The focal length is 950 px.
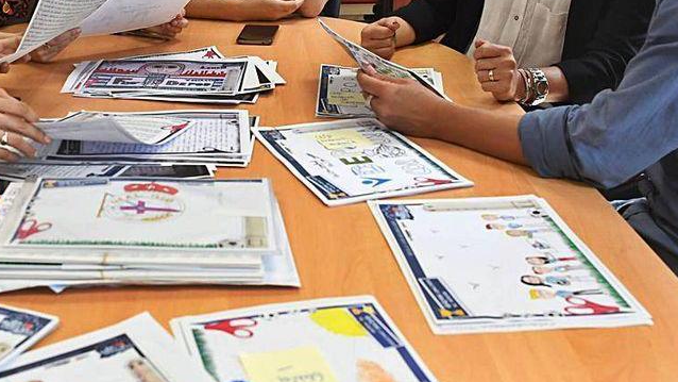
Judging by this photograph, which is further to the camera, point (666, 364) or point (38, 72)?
point (38, 72)

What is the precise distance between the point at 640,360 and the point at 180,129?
31.1 inches

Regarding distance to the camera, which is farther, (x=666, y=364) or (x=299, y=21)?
(x=299, y=21)

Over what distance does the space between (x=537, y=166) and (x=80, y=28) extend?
0.95 m

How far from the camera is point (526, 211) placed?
49.4 inches

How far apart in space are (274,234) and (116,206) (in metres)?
0.20

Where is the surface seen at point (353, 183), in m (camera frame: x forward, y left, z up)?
(1.31, -0.02, 0.01)

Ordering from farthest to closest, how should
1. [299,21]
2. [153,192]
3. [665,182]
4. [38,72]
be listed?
[299,21]
[38,72]
[665,182]
[153,192]

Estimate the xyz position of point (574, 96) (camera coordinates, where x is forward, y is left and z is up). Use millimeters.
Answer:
(1848, -442, 181)

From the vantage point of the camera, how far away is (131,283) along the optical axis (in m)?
1.01

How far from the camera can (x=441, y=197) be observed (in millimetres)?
1291

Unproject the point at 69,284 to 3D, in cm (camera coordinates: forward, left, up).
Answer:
(99, 29, -10)

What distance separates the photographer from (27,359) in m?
0.86

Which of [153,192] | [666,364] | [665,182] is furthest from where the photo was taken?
[665,182]

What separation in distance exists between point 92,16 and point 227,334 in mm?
1027

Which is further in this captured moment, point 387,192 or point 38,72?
point 38,72

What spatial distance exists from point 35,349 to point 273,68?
1.06 m

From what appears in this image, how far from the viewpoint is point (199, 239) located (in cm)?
105

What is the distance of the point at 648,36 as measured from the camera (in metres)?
1.30

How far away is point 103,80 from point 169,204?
2.34 feet

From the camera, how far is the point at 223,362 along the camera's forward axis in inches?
34.7

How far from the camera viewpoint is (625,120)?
127cm

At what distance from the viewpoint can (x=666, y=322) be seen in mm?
1020
